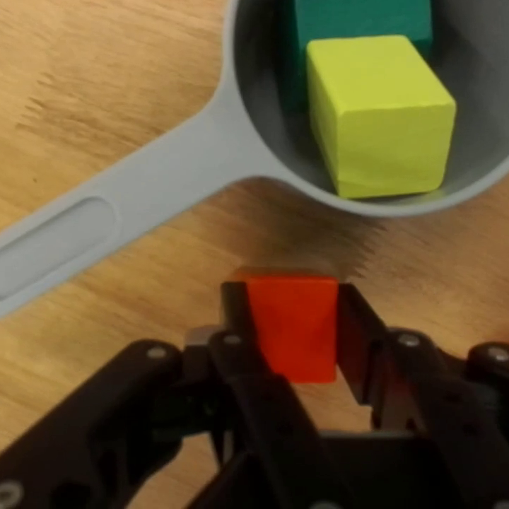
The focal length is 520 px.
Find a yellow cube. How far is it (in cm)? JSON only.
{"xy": [381, 100], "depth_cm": 12.2}
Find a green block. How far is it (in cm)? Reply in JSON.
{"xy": [359, 22], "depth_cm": 14.2}
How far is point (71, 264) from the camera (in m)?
0.13
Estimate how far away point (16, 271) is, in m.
0.13
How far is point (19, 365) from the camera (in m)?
0.19
